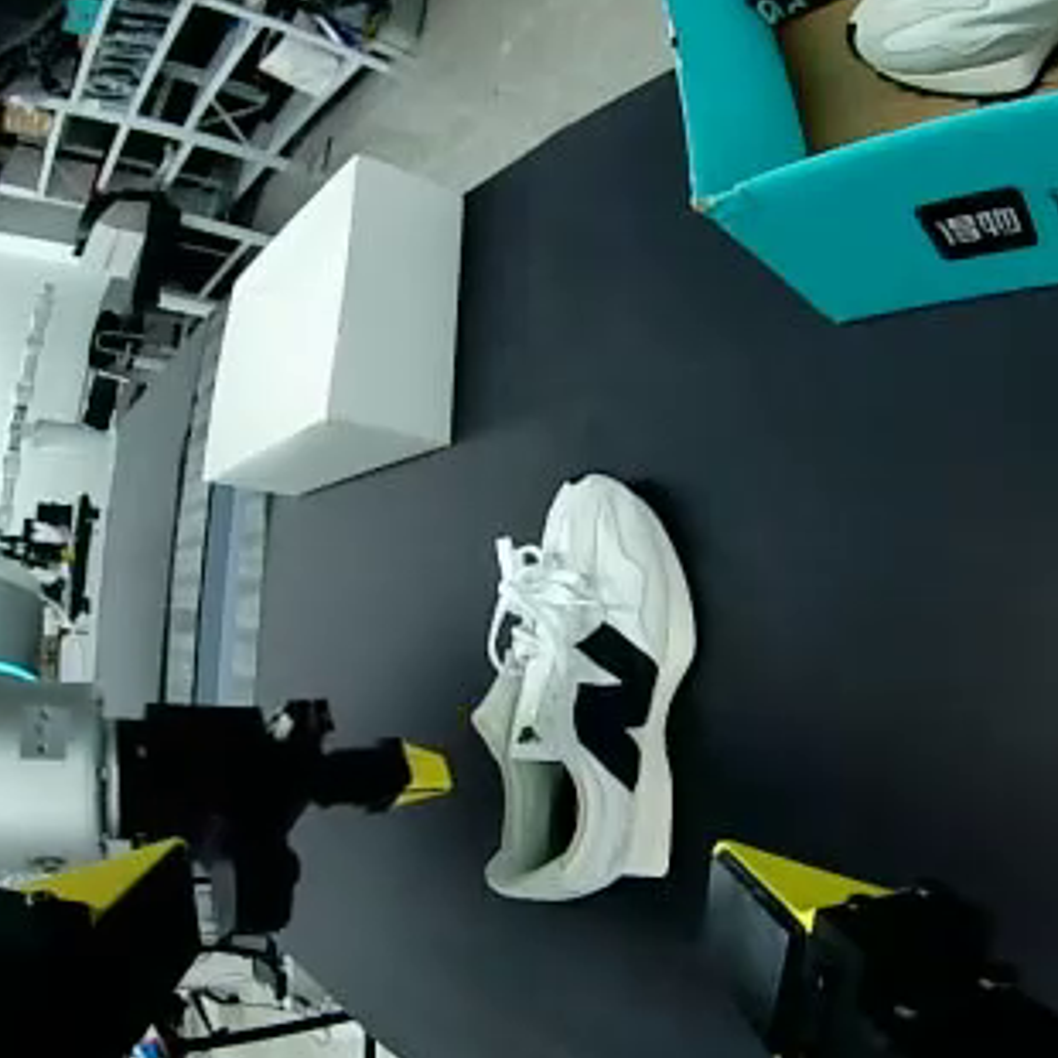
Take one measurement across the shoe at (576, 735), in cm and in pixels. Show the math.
Physical size ≈ 27.9 cm
Edges: (557, 898), (608, 478)
Size in pixels = √((608 − 557)² + (898 − 478)²) = 423 px
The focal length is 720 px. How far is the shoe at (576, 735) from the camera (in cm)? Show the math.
Distance = focal length × physical size ÷ size in pixels = 720 × 27.9 ÷ 423 = 47.5 cm
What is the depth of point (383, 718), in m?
0.770
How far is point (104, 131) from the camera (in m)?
3.745
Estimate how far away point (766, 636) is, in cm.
41.9
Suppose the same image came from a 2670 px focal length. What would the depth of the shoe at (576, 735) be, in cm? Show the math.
Distance = focal length × physical size ÷ size in pixels = 2670 × 27.9 ÷ 423 = 176.1 cm
